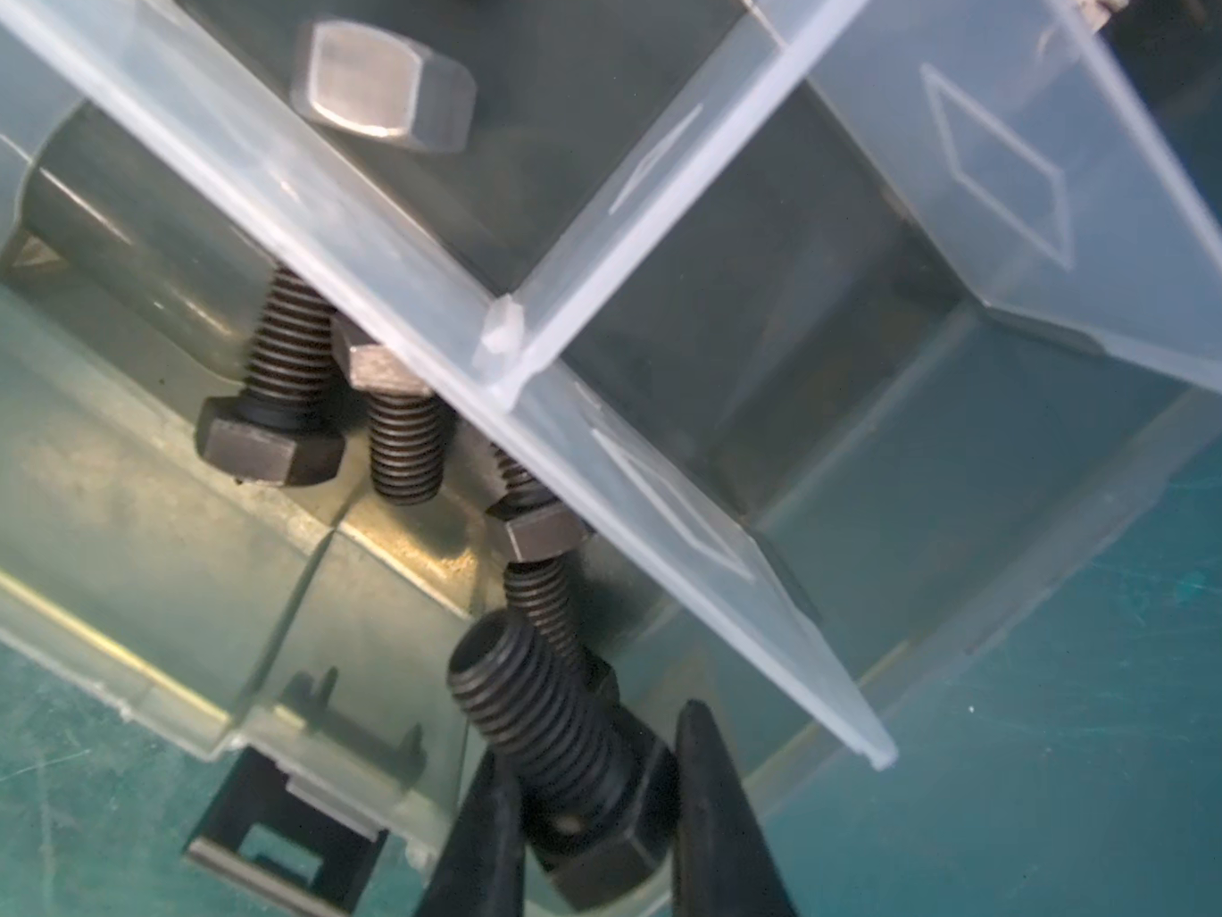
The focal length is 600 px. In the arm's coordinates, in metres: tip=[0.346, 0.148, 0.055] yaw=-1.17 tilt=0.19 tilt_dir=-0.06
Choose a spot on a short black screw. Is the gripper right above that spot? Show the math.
Short black screw: at (544, 720)
Where the gripper would land: (550, 610)
Gap right in the image ≈ -0.004 m
Gap up in the image ≈ 0.026 m, ignoring height (the point only appears below the landing spot because of the viewpoint)
Image right, in the arm's axes = (cos(yaw), sin(yaw)) = (cos(-1.17), sin(-1.17)) = (0.390, -0.921)
Image up, in the arm's axes = (-sin(yaw), cos(yaw)) = (0.921, 0.390)
Move = gap right * image right + gap up * image up = -0.004 * (0.390, -0.921) + 0.026 * (0.921, 0.390) = (0.022, 0.014) m
New position = tip + move = (0.346, 0.148) + (0.022, 0.014) = (0.368, 0.162) m
Length of the move = sqrt(0.022^2 + 0.014^2) = 0.026 m
Lined up (within 0.02 m)? 0.026 >= 0.02, so no
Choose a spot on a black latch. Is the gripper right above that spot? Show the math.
Black latch: at (283, 849)
Where the gripper would land: (550, 610)
Gap right in the image ≈ -0.042 m
Gap up in the image ≈ -0.005 m
Image right, in the arm's axes = (cos(yaw), sin(yaw)) = (cos(-1.17), sin(-1.17)) = (0.390, -0.921)
Image up, in the arm's axes = (-sin(yaw), cos(yaw)) = (0.921, 0.390)
Move = gap right * image right + gap up * image up = -0.042 * (0.390, -0.921) + (-0.005) * (0.921, 0.390) = (-0.021, 0.037) m
New position = tip + move = (0.346, 0.148) + (-0.021, 0.037) = (0.325, 0.185) m
Length of the move = sqrt((-0.021)^2 + 0.037^2) = 0.043 m
Lined up (within 0.02 m)? 0.043 >= 0.02, so no
